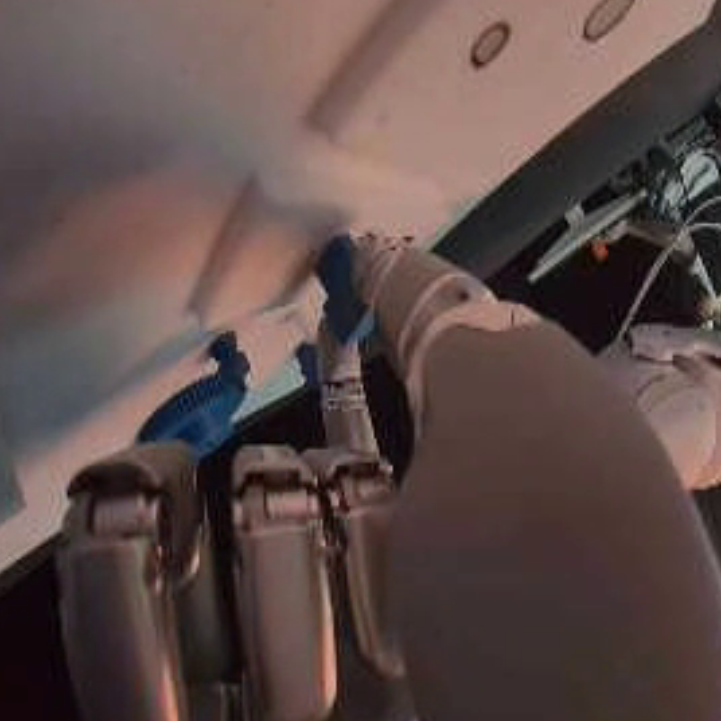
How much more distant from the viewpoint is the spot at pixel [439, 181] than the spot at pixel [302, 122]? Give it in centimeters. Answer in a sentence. Along the optical axis, the spot at pixel [439, 181] is offset behind the spot at pixel [302, 122] by 6.0 centimetres.
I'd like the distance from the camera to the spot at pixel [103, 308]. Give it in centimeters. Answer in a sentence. The spot at pixel [103, 308] lies at roughly 8.7 centimetres from the camera.
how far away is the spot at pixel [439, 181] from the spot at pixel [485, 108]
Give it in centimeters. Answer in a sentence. The real-world distance between the spot at pixel [485, 108] and the spot at pixel [439, 181] is approximately 3.7 centimetres.
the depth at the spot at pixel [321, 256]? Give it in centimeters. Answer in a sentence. The camera is separated from the spot at pixel [321, 256] by 13.7 centimetres.
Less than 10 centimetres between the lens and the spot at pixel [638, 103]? No
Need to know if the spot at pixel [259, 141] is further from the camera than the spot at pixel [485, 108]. No
